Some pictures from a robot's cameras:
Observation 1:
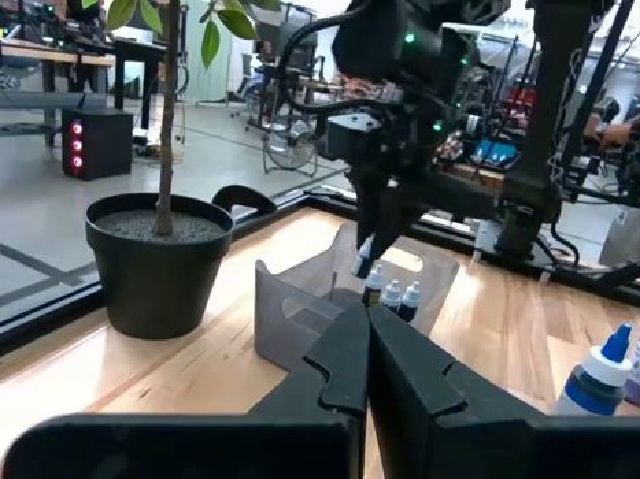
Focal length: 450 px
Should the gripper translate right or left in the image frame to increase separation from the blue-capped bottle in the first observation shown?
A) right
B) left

B

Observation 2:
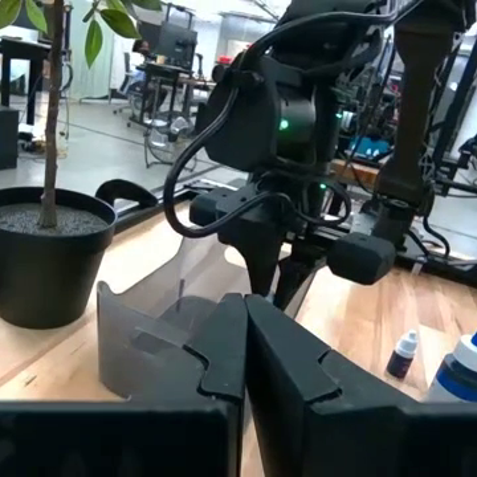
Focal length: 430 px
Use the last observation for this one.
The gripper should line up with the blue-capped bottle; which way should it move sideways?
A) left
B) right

B

